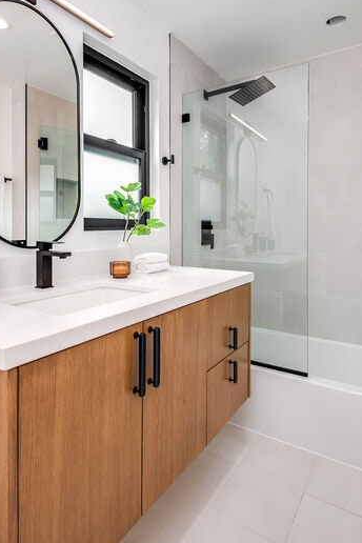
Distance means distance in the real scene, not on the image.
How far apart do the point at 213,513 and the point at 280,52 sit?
2.73 m

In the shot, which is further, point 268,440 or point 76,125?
point 268,440

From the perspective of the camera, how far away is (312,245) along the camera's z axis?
267cm

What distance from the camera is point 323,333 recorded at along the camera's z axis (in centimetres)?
264

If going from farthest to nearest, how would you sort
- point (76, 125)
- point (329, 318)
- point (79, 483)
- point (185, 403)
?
1. point (329, 318)
2. point (76, 125)
3. point (185, 403)
4. point (79, 483)

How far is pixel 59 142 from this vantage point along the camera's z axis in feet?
4.79

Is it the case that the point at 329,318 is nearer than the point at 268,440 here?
No

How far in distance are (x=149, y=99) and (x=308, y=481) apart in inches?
84.5

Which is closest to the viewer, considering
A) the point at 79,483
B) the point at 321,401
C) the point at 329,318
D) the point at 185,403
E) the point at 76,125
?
the point at 79,483

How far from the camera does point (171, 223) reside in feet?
7.29

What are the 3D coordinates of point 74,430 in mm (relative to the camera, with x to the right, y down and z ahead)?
(-246, 362, 832)

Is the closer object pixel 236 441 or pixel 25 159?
pixel 25 159

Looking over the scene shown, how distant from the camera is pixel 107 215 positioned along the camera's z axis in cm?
187

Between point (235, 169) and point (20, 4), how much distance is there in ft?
4.65

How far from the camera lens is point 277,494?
1.55 meters

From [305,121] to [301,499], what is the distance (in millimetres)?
1808

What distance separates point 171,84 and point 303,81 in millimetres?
804

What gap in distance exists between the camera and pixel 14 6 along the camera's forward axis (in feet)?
4.00

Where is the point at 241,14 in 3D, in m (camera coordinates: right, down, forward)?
(0.35, -1.50, 1.89)

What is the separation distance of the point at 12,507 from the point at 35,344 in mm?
317

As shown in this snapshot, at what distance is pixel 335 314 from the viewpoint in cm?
260

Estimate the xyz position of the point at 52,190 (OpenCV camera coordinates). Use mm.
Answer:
(-553, -348, 1454)

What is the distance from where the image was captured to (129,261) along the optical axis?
1.69m
